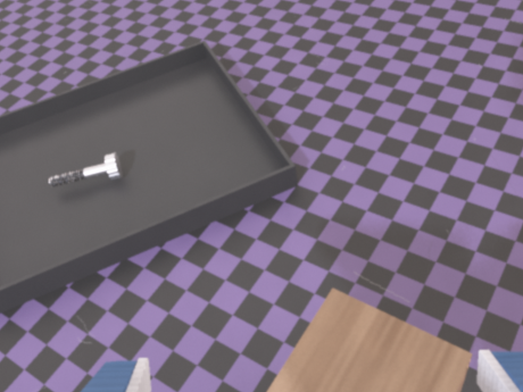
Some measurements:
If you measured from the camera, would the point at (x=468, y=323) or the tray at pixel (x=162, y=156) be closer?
The point at (x=468, y=323)
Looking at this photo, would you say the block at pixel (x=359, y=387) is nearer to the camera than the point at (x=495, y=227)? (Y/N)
Y
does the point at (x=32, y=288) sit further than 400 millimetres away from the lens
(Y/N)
N
